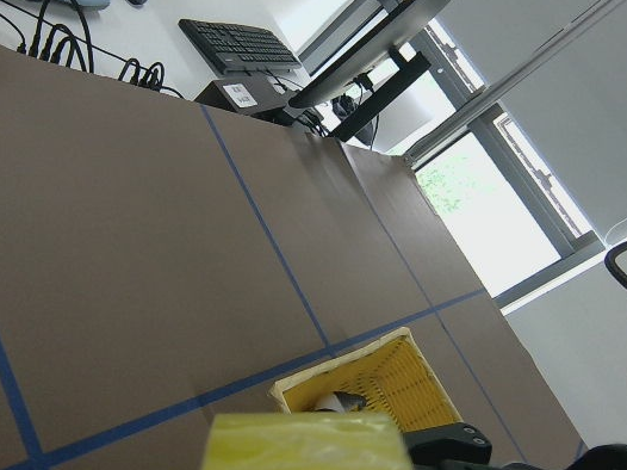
**Tell me how far it is between the point at (492, 98) and the point at (68, 130). (in inches)**
43.9

**What's the z-distance of the point at (440, 241) from the camera? (in inches)**
52.4

**What's the camera depth reading for the point at (68, 130)? (in inches)**
22.2

**By what amount is the point at (492, 98) deeper than the point at (267, 90)? (in inches)**
10.0

**I want the one farther from the camera, the point at (334, 419) or the point at (359, 235).**
point at (359, 235)

**distance camera the point at (491, 100)
(in inches)**
55.2

**Give the 3D distance separating the point at (267, 90) and the point at (491, 100). (in inches)**
23.7

